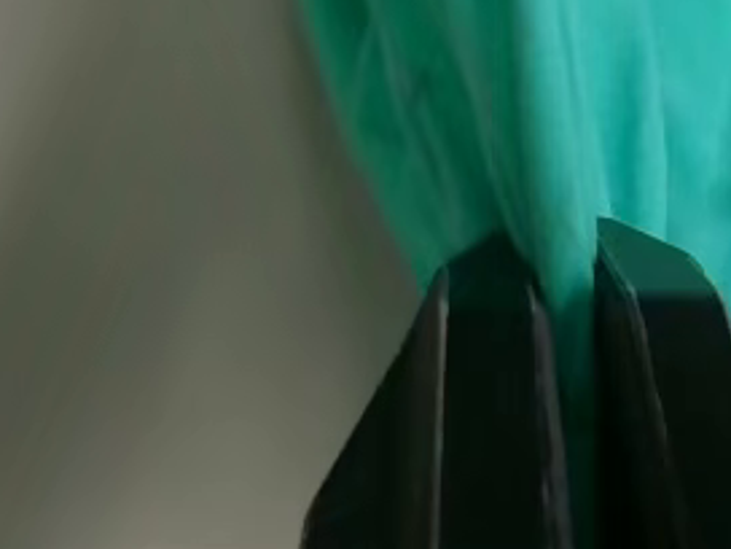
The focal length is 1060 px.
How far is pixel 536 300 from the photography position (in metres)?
0.074

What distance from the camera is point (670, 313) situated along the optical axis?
0.072 metres

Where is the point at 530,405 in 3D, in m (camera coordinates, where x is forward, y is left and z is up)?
(0.067, -0.011, -0.008)

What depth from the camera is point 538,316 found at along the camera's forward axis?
0.073m

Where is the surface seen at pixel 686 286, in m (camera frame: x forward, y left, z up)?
(0.075, -0.023, -0.001)

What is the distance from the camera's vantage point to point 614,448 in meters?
0.071

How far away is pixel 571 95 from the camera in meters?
0.085

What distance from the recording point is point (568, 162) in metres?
0.083

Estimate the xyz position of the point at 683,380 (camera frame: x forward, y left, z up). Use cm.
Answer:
(6.8, -2.1, -0.7)

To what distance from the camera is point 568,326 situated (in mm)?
78

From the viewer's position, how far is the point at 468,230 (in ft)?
0.302

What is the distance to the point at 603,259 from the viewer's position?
3.11 inches
